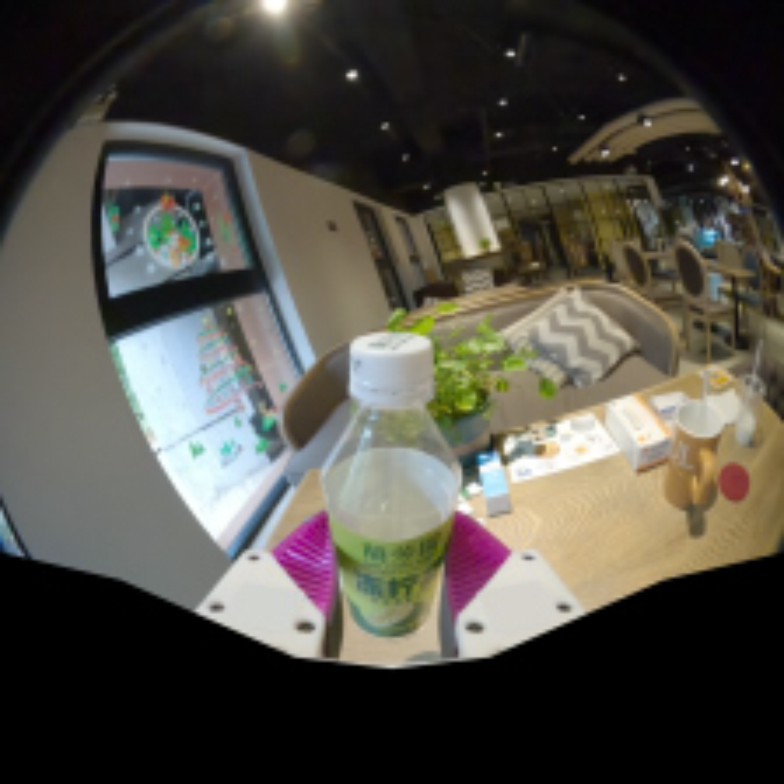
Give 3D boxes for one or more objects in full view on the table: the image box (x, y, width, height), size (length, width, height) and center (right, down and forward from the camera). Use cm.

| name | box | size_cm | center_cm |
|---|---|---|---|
| small blue box | [476, 452, 35, 66] | [12.6, 4.2, 4.6] | [16.5, 14.3, 46.6] |

